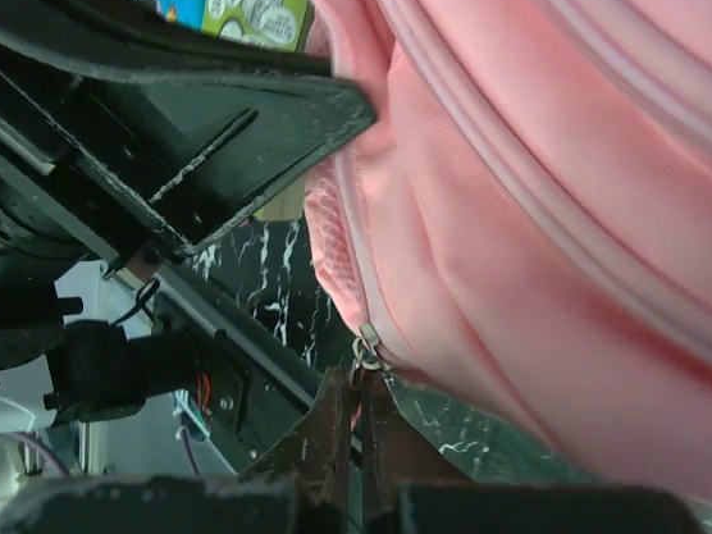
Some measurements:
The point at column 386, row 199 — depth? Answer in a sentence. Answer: I'd say 6.2 in.
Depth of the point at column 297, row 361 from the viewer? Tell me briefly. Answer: Looks like 16.2 in.
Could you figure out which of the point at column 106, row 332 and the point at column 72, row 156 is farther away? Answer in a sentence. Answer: It's the point at column 106, row 332.
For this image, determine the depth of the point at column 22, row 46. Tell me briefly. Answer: About 5.2 in.
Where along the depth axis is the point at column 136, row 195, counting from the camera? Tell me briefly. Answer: Approximately 6.5 in.
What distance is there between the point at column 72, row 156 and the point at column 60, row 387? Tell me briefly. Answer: Approximately 12.7 in.
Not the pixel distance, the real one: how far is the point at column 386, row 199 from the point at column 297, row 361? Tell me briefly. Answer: approx 10.9 in
